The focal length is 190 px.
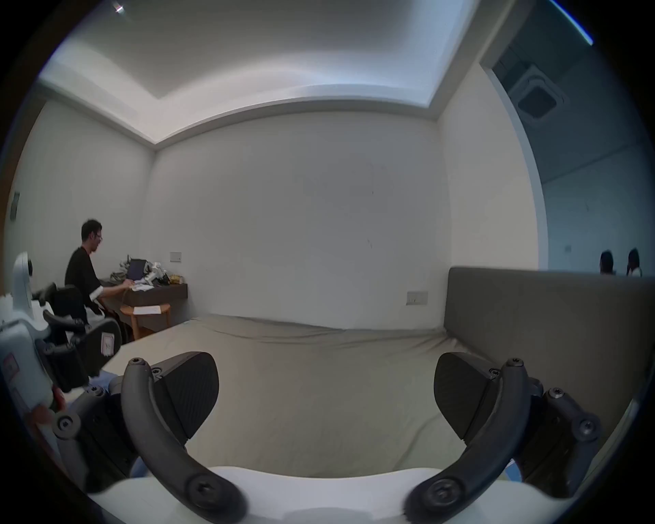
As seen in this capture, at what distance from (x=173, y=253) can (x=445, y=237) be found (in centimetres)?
249.6

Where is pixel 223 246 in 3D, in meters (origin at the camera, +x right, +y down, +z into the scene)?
(-0.891, -0.136, 1.494)

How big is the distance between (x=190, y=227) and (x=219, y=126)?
1.098 metres

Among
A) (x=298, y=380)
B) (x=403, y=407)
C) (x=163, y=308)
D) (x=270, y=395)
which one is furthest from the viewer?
(x=163, y=308)

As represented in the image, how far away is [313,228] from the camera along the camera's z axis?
4.712 ft

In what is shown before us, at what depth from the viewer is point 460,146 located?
3.534ft

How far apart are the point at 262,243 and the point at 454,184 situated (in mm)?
1615

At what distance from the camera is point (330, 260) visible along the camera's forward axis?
4.685ft

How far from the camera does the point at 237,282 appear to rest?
148.5 cm

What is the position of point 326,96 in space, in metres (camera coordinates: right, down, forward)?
(-0.009, -1.436, 1.270)

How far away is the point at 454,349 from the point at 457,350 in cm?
2.3

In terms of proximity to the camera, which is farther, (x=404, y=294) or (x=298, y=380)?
(x=404, y=294)

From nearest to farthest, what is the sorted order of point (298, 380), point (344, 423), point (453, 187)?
point (344, 423)
point (298, 380)
point (453, 187)

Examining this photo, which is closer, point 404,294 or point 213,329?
point 213,329

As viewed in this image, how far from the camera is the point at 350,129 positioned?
1.408 metres

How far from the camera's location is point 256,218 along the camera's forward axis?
4.822 ft

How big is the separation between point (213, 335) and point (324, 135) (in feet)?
5.761

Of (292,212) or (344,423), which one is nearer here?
(344,423)

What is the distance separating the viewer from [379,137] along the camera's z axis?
4.560 ft

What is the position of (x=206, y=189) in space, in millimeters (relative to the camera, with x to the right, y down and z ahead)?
(-1144, -690, 1507)

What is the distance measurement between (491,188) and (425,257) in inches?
28.15

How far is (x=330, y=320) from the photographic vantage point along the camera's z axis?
4.686ft

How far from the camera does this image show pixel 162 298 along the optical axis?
47.43 inches
